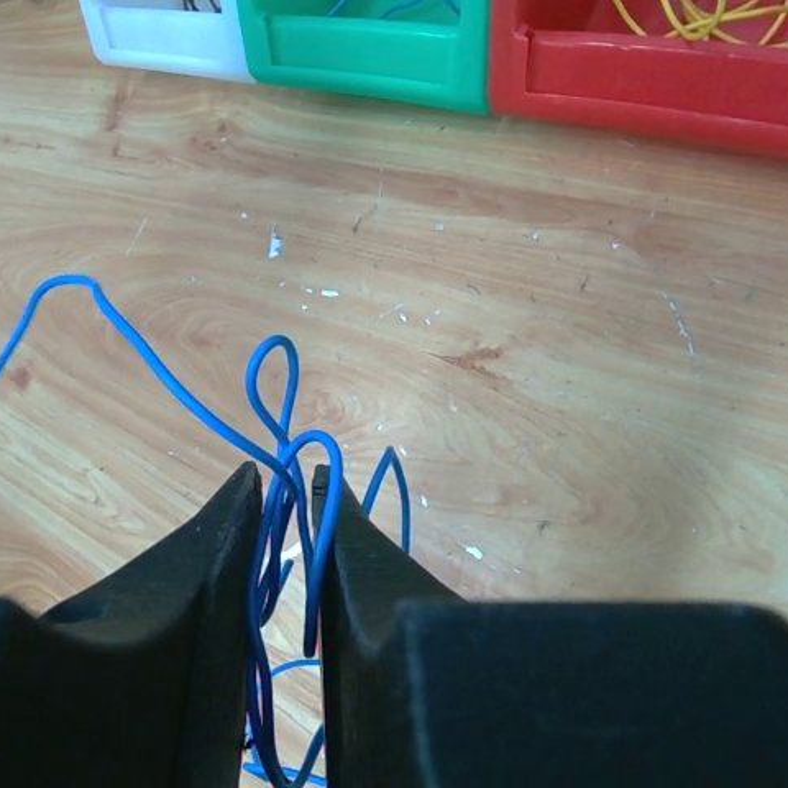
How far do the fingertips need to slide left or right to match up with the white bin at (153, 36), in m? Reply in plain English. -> The lateral shift required before the jaws line up with the white bin at (153, 36) is 0.078 m left.
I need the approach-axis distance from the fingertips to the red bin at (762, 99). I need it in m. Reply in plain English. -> To be level with the red bin at (762, 99), the gripper must still advance 0.114 m.
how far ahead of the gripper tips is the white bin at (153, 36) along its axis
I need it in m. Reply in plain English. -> Ignoring sideways offset, the white bin at (153, 36) is ahead of the fingertips along the gripper's axis by 0.282 m.
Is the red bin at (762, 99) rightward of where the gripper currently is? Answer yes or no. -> yes
